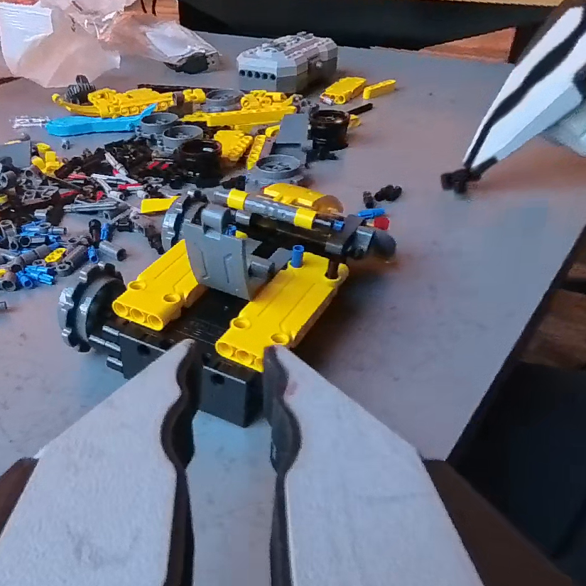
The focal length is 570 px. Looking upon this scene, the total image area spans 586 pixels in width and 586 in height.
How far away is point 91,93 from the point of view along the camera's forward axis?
0.55m

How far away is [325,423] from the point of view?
0.10m

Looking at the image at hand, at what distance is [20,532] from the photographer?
0.07 m

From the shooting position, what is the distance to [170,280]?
233 millimetres

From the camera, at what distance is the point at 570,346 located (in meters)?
1.33

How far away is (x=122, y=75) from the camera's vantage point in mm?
648

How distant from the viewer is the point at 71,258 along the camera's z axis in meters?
0.31

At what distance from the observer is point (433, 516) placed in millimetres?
81
